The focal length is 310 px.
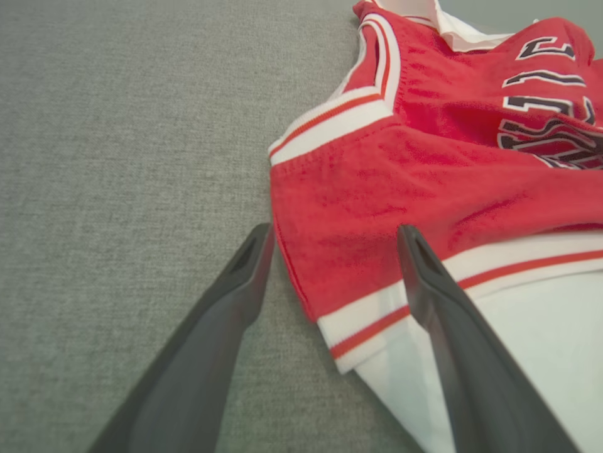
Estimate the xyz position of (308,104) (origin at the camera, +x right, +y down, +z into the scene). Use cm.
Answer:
(0.4, -7.0, 17.4)

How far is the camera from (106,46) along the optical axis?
180 millimetres

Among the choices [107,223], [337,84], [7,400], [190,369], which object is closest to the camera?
[190,369]

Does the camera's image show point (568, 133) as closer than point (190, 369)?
No

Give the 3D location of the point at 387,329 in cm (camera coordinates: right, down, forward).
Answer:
(2.9, 3.4, 10.1)

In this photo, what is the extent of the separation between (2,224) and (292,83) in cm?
15.2

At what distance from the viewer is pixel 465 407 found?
6.0 cm

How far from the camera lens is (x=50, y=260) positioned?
0.109 m

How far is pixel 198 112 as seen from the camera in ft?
0.515

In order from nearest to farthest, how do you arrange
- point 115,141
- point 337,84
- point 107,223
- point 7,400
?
1. point 7,400
2. point 107,223
3. point 115,141
4. point 337,84

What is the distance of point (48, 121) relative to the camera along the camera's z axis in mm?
141

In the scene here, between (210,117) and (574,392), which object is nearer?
(574,392)

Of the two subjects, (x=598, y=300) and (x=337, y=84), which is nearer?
(x=598, y=300)

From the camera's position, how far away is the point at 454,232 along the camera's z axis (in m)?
0.119

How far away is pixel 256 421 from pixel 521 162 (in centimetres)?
15.3

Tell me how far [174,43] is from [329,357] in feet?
0.662

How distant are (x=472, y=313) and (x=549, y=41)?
20.0 cm

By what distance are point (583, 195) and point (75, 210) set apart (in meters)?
0.208

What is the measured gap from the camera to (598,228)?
4.76 inches

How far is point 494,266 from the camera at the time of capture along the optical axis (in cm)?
11.5

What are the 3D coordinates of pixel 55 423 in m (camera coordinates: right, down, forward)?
(-0.069, 0.055, 0.088)

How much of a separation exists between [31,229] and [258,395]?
9.9 centimetres

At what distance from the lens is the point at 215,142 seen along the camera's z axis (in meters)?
0.147
